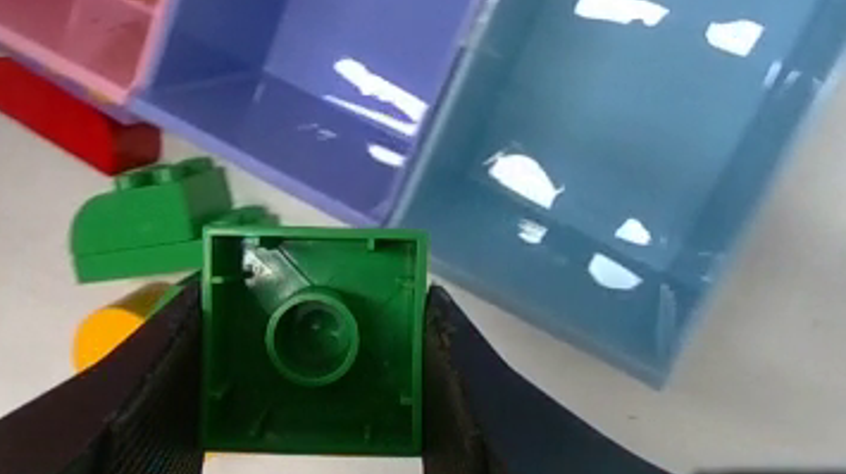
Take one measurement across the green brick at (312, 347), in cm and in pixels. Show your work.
Physical span ≈ 3.1 cm
Edges: (309, 451), (316, 229)
Span in the image = √((316 − 309)² + (451 − 229)²) = 222 px
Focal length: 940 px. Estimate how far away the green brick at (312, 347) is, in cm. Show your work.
Depth = focal length × physical span / span in the image = 940 × 3.1 / 222 = 13.1 cm
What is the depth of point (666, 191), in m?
0.272
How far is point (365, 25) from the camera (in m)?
0.291
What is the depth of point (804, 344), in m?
0.271
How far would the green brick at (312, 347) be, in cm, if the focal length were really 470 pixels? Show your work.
Depth = focal length × physical span / span in the image = 470 × 3.1 / 222 = 6.6 cm
